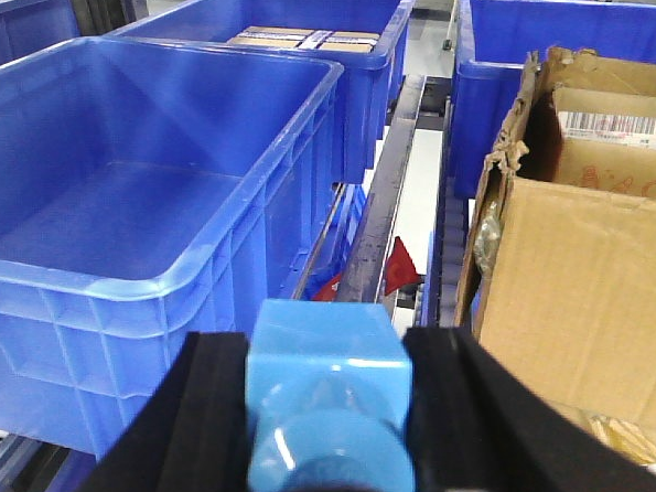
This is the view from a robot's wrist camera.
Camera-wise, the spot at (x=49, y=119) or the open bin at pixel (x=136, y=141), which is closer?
spot at (x=49, y=119)
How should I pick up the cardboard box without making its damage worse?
Support it from underneath with a broad, gentle hold, and avoid pulling on its ragged edges.
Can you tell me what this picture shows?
A gripper with light blue parts is in front of several blue plastic bins and a worn cardboard box, with dark metal rails running between them.
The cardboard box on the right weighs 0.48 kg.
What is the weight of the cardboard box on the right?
It weighs 0.48 kg.
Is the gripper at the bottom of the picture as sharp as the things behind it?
No, the gripper looks blurry while the things behind it are clearer.
